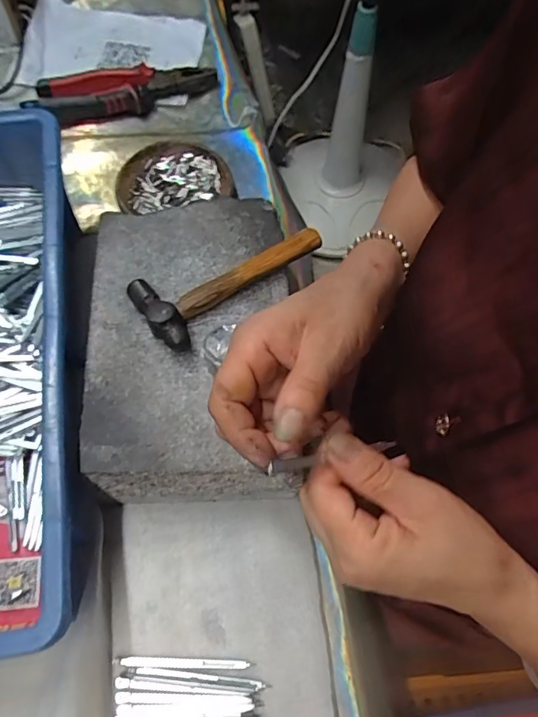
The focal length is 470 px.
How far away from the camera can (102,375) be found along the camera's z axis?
0.339m

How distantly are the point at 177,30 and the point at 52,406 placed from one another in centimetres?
55.8

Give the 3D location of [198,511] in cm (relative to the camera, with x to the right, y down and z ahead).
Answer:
(-5.5, 12.2, 34.2)

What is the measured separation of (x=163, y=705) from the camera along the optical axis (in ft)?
0.882

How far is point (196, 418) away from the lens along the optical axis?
12.86 inches

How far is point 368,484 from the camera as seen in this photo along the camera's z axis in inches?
8.75

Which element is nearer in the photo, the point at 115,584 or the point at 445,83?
the point at 115,584

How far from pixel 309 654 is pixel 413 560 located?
139 millimetres

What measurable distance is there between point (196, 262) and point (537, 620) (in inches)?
13.24

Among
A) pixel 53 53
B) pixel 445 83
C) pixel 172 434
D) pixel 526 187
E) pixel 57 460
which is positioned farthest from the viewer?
pixel 53 53

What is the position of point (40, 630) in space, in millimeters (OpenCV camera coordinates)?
(-128, 152, 232)

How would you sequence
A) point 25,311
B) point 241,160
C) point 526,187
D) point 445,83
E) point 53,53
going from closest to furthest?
point 526,187, point 445,83, point 25,311, point 241,160, point 53,53

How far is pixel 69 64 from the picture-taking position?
63.8 centimetres

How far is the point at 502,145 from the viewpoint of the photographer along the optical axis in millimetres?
255

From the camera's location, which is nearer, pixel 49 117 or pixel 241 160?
pixel 49 117

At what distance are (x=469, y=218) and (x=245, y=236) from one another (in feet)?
0.630

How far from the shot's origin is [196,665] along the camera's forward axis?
0.283m

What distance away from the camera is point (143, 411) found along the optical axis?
32.7 cm

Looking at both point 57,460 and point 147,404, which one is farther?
point 147,404

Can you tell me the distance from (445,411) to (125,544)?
0.244 meters

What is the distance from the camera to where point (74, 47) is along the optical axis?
2.099 feet

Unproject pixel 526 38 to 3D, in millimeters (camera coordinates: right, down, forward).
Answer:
(128, -153, 274)

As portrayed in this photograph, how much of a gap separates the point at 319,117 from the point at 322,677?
4.160 feet
